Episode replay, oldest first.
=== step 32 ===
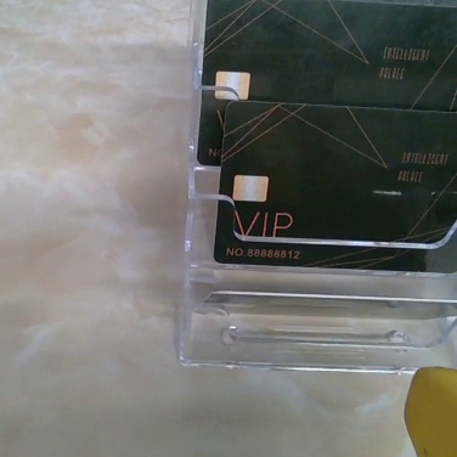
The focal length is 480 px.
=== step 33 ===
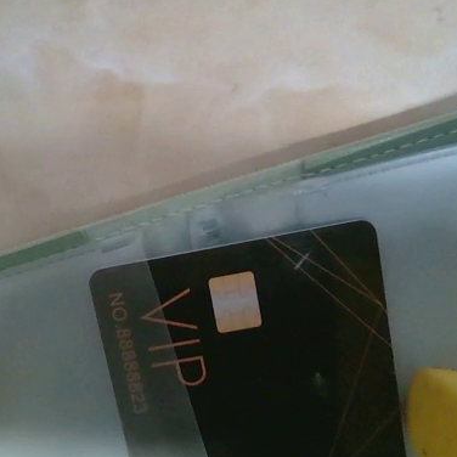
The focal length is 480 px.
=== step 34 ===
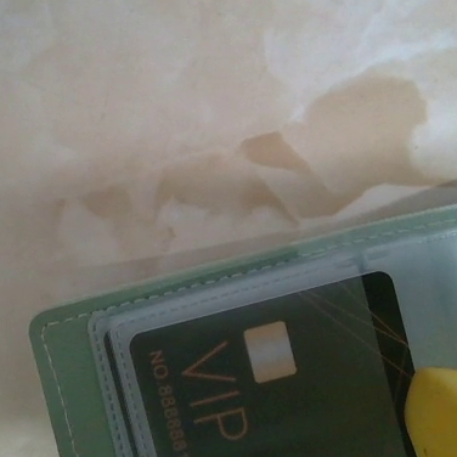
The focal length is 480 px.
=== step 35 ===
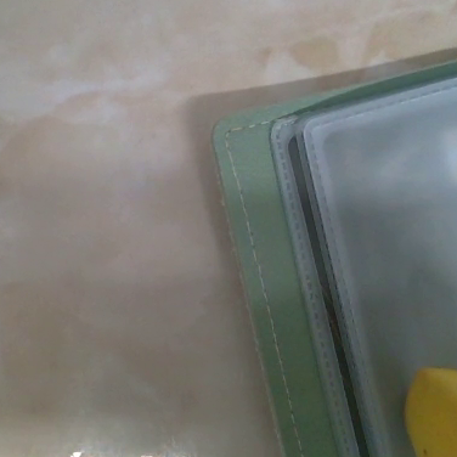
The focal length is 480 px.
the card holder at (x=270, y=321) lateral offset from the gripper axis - right by 2 cm
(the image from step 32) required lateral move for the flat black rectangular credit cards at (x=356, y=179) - right
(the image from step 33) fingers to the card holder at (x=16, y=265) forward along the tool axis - 1 cm
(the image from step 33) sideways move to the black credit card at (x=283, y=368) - right by 2 cm
